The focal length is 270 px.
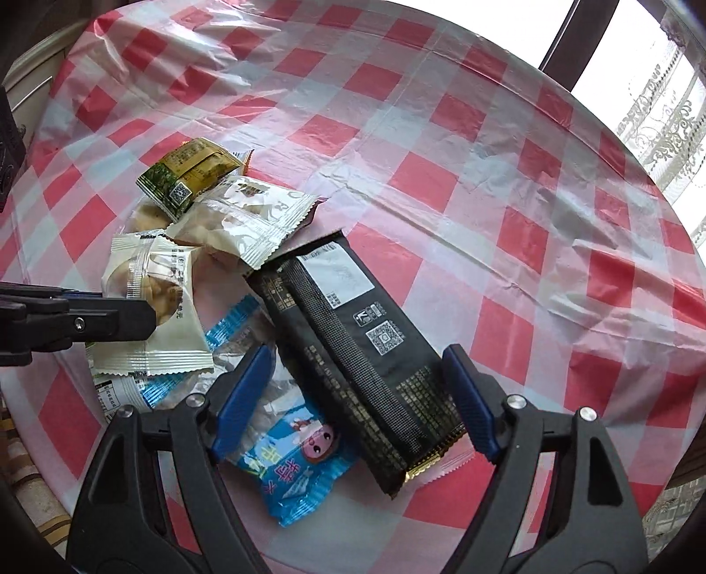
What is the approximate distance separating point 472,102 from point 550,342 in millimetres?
278

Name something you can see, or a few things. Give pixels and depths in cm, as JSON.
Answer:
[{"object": "long black pack", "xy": [353, 336], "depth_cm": 11.4}, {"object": "worktop", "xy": [441, 133], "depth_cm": 25.8}]

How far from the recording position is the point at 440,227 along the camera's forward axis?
21.8 cm

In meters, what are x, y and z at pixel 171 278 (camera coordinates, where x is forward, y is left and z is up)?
(0.111, 0.090, -0.002)

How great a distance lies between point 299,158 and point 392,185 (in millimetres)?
87

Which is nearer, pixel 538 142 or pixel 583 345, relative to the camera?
pixel 583 345

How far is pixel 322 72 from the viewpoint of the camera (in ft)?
0.91

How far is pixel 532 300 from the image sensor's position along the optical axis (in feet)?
0.66

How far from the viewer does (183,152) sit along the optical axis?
0.497ft

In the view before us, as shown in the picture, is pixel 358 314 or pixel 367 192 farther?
pixel 367 192

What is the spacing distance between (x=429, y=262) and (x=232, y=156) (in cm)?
16.9

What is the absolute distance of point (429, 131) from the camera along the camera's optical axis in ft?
0.85

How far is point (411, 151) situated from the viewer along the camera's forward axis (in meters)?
0.25

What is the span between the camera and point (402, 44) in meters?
0.27

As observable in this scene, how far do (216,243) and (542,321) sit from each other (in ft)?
0.83

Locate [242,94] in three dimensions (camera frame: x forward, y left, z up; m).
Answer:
(0.273, 0.148, 0.233)

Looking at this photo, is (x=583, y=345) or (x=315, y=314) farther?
(x=583, y=345)

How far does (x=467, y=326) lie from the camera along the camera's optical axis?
177 mm
